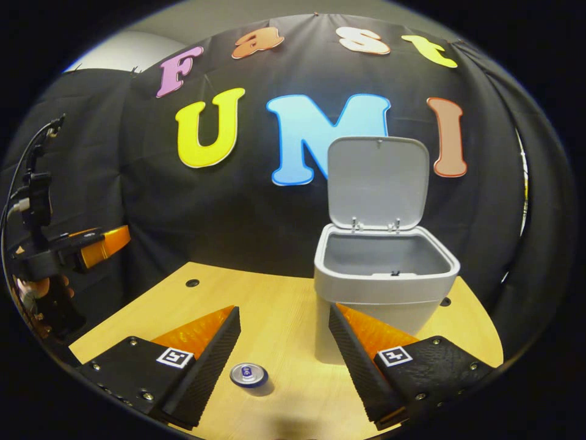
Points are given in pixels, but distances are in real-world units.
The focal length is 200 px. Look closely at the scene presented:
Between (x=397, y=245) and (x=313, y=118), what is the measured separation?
0.402 m

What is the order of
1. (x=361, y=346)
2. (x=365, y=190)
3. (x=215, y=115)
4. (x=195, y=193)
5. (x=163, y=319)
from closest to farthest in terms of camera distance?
(x=361, y=346) → (x=365, y=190) → (x=163, y=319) → (x=215, y=115) → (x=195, y=193)

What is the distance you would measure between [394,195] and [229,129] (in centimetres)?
49.6

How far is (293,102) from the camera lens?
438mm

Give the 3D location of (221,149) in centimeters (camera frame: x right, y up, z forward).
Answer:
(-21.8, 24.8, 53.4)

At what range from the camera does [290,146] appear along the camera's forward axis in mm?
480

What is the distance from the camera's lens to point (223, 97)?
19.10 inches

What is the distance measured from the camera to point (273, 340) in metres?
0.374

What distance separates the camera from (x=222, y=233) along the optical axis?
642 millimetres

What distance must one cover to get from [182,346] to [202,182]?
0.611 metres

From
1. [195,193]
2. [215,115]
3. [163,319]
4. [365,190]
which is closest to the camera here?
[365,190]

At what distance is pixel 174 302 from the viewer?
485 millimetres

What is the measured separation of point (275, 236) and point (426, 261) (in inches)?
17.23

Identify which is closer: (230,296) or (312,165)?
(312,165)

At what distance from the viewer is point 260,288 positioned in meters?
0.587

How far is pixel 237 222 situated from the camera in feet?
2.006

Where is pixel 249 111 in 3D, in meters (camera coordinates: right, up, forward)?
(-0.122, 0.365, 0.482)

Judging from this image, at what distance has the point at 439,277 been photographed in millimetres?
187

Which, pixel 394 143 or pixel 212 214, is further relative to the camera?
pixel 212 214

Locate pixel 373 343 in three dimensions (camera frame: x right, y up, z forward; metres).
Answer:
(0.046, -0.077, 0.080)

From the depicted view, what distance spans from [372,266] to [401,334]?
0.340 m

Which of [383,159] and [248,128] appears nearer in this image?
[383,159]

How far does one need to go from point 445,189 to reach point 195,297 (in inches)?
34.62
